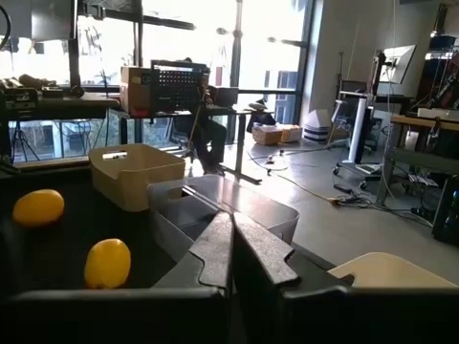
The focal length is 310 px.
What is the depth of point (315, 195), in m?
3.03
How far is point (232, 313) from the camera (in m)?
0.34
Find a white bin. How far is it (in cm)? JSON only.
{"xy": [183, 214], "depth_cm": 51.5}
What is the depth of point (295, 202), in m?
2.87
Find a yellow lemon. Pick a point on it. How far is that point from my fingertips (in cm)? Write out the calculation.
Where the fingertips would meet: at (236, 226), depth ≈ 10.9 cm
Yellow lemon: at (108, 259), depth ≈ 35.1 cm
Forward = object depth - fingertip depth = 35.1 - 10.9 = 24.2 cm
Right of the fingertips ≈ -12.1 cm
Down from the fingertips ≈ 7.9 cm
Straight-line distance = sqrt(forward^2 + right^2 + down^2) = sqrt(24.2^2 + (-12.1)^2 + 7.9^2) = 28.2 cm
